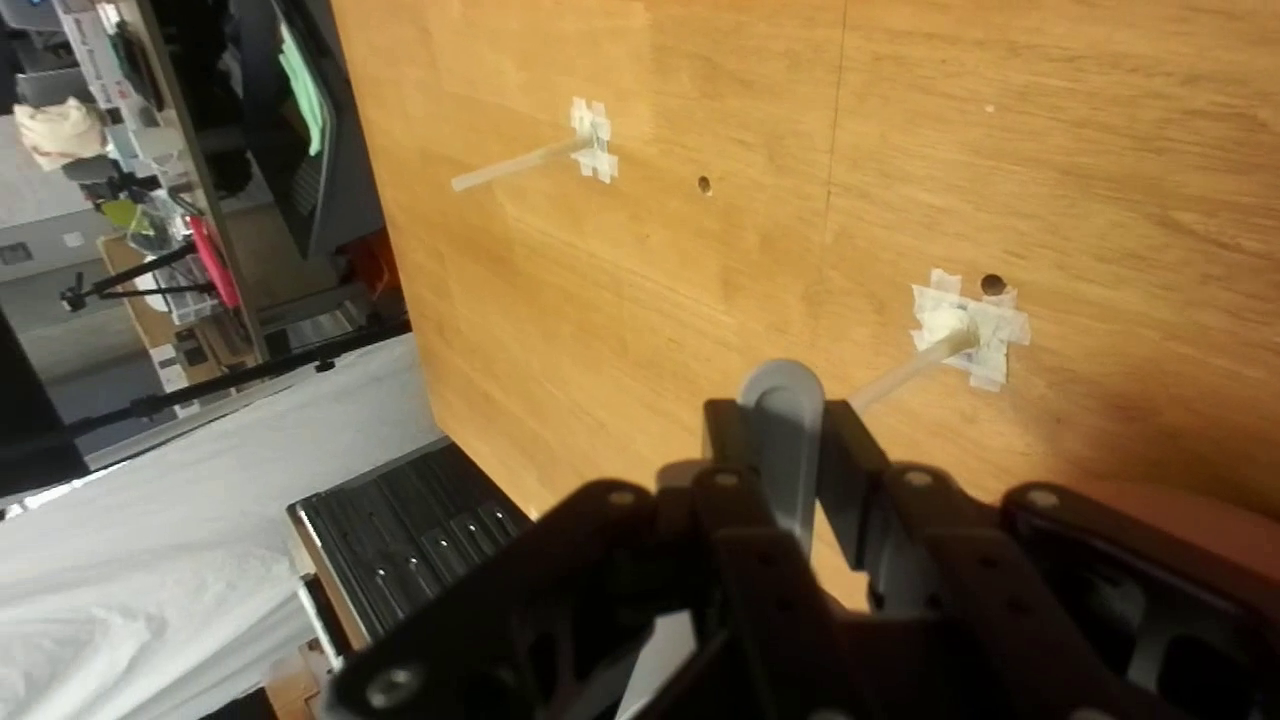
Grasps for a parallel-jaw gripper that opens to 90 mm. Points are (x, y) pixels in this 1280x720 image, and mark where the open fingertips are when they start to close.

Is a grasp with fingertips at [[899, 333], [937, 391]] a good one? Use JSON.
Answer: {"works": true}

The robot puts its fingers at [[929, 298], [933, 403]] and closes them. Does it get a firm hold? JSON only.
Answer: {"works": true}

